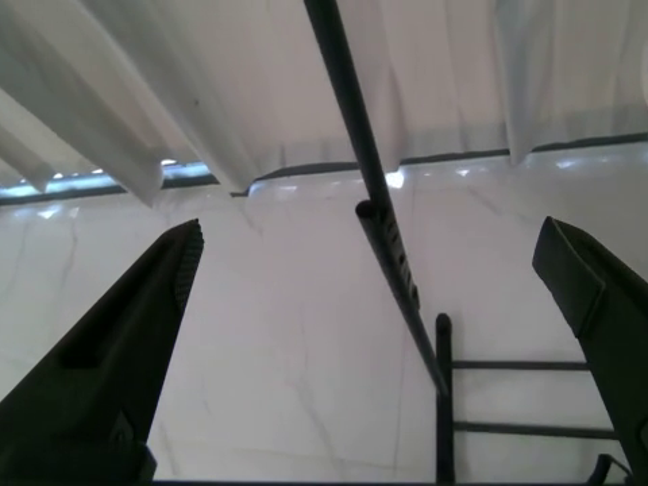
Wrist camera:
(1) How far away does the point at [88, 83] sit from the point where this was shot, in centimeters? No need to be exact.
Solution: 137 centimeters
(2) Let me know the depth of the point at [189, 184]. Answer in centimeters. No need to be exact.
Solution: 170 centimeters
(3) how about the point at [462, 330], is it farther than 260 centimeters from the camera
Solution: no
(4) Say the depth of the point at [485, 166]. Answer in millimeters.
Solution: 1347 millimeters
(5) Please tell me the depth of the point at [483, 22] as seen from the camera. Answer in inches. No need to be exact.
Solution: 41 inches
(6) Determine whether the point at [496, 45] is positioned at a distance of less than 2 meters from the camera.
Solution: yes
